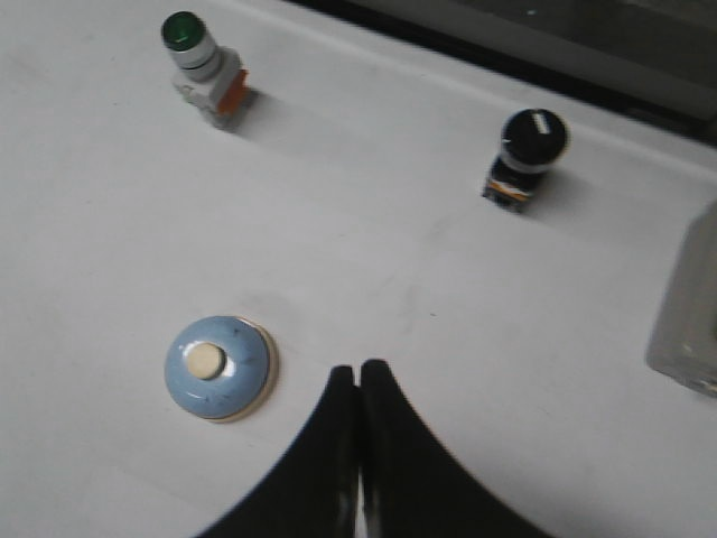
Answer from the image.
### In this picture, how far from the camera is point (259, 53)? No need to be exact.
Roughly 0.41 m.

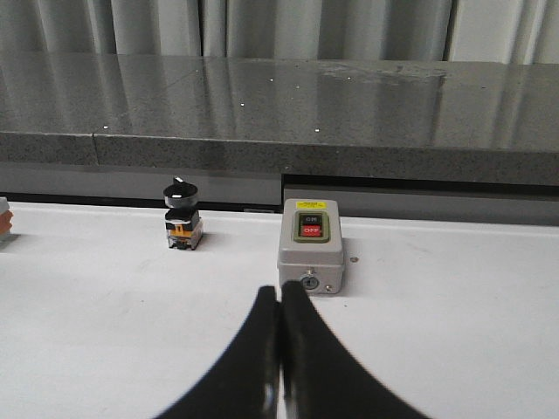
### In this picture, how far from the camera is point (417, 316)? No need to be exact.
Roughly 0.37 m.

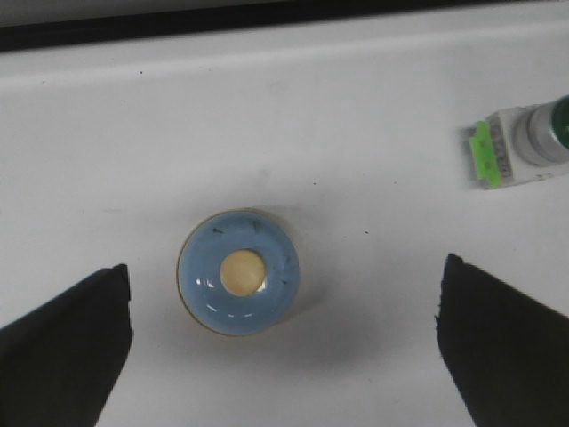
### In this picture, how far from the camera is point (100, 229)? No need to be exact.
Roughly 0.23 m.

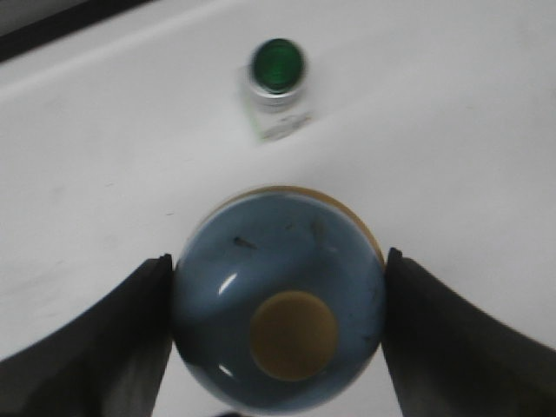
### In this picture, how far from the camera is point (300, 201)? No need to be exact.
Roughly 0.10 m.

